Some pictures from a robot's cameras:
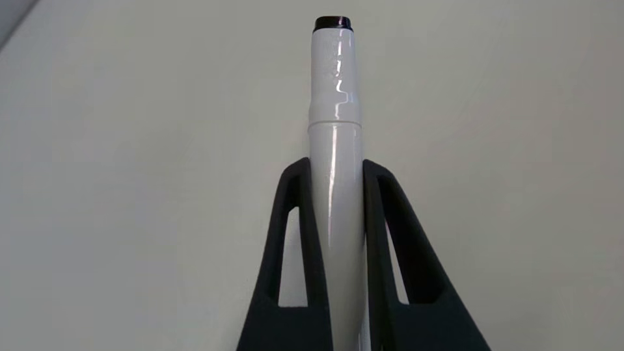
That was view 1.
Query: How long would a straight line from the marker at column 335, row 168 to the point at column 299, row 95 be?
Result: Approx. 7.2 centimetres
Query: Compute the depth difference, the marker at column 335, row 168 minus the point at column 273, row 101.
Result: Approx. -6.3 centimetres
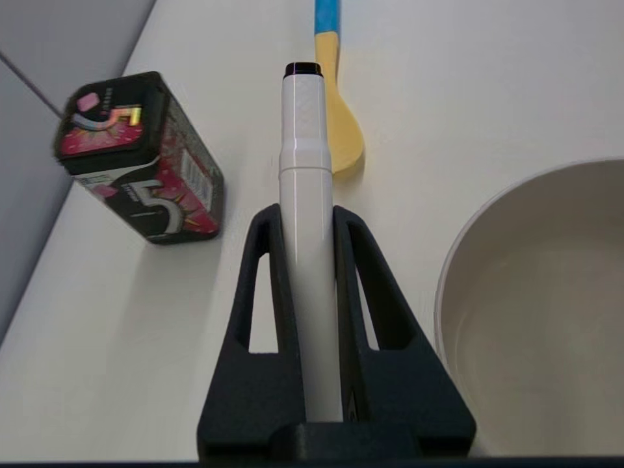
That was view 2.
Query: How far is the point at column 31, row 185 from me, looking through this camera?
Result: Approx. 24.4 centimetres
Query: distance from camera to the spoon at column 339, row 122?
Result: Approx. 22.8 centimetres
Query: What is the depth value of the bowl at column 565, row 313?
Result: Approx. 16.9 centimetres
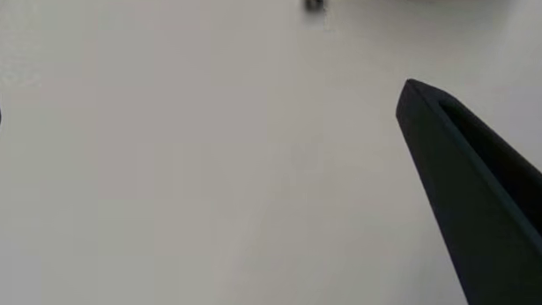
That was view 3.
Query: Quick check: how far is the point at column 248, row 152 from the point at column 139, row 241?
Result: Approx. 8.7 centimetres
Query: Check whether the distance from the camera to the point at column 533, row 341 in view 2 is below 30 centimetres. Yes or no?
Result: Yes
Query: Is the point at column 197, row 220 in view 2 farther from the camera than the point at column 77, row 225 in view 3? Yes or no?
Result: No
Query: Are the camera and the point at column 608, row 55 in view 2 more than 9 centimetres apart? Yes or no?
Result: Yes
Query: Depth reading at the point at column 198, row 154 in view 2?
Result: Approx. 19.6 centimetres
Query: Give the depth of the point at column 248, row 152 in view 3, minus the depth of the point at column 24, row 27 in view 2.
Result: 11.5 centimetres
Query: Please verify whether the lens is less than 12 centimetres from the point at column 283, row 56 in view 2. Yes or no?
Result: No
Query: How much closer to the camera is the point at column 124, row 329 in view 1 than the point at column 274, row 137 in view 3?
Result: 19.5 centimetres
